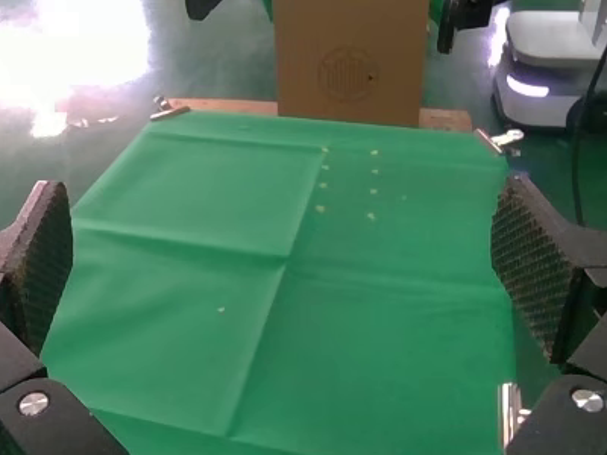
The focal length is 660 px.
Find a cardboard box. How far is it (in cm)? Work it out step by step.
Location: (351, 12)
Edges: (275, 37), (425, 50)
Apparent size = sqrt((425 - 275)**2 + (50 - 37)**2) = 151 px
True size ~ 34.4 cm
Depth = focal length * true size / apparent size = 660 * 34.4 / 151 = 150.4 cm
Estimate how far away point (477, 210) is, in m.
0.869
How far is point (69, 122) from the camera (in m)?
2.285
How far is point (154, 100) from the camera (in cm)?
240.6
